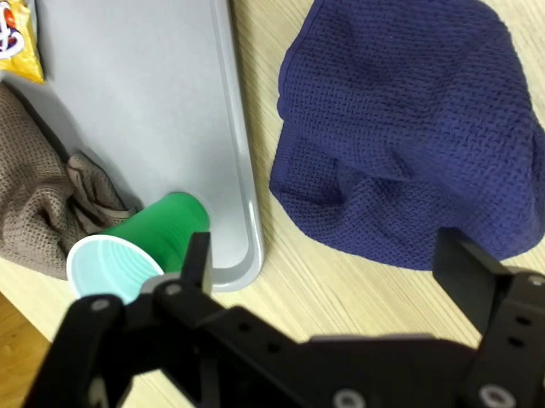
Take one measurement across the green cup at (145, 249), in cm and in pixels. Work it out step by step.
Real size ≈ 13.5 cm
Endpoints: (73, 287), (208, 217)
Size in pixels = √((208 − 73)² + (287 − 217)²) = 152 px
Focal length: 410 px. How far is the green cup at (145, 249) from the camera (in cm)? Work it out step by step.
Distance from the camera = focal length × real size ÷ size in pixels = 410 × 13.5 ÷ 152 = 36.4 cm
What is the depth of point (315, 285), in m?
0.41
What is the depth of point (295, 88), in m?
0.29
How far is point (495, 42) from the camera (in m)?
0.24
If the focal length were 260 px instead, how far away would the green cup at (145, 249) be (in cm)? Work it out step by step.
Distance from the camera = focal length × real size ÷ size in pixels = 260 × 13.5 ÷ 152 = 23.1 cm
